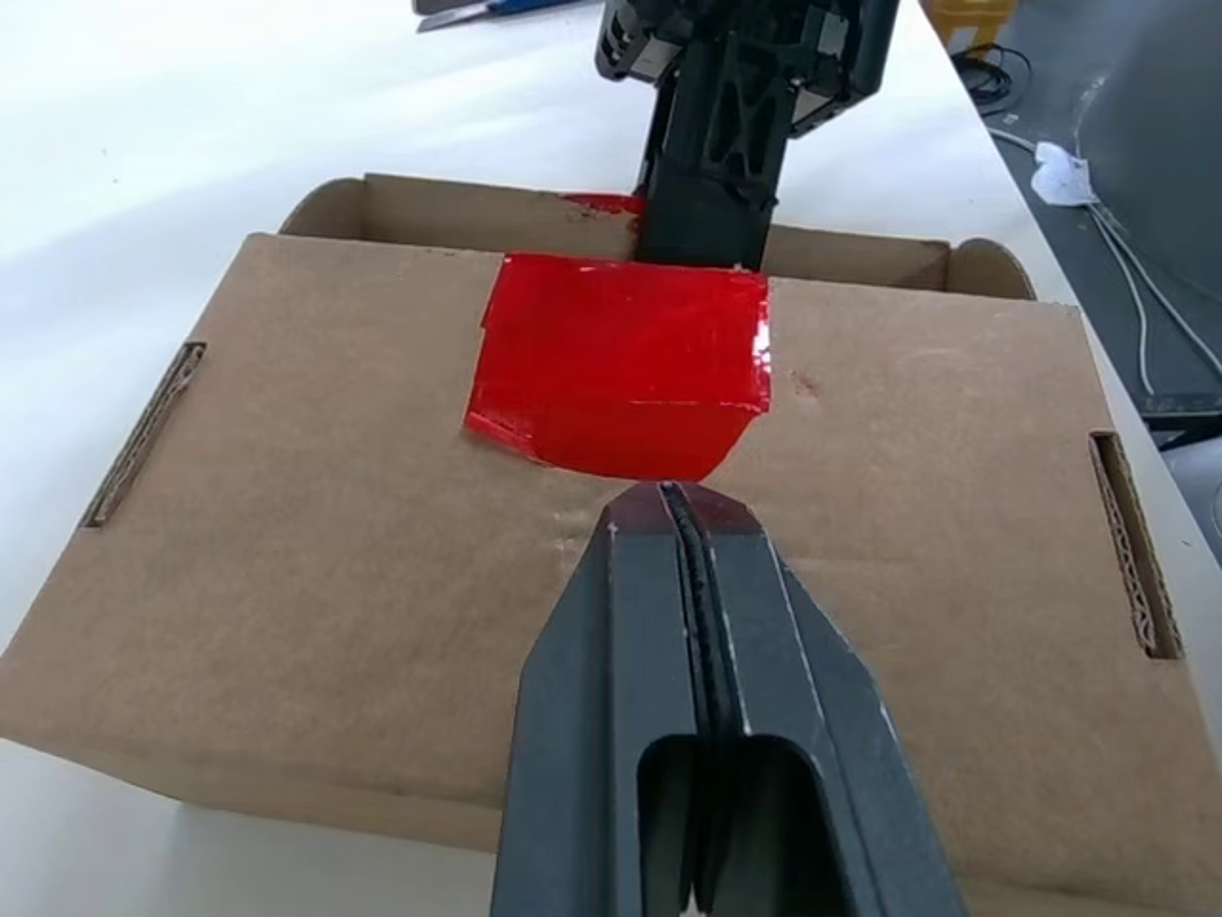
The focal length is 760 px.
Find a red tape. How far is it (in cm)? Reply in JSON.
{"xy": [621, 367], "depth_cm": 12.0}
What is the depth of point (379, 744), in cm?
9.3
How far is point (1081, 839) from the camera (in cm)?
8.7
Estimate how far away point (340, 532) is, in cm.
11.0
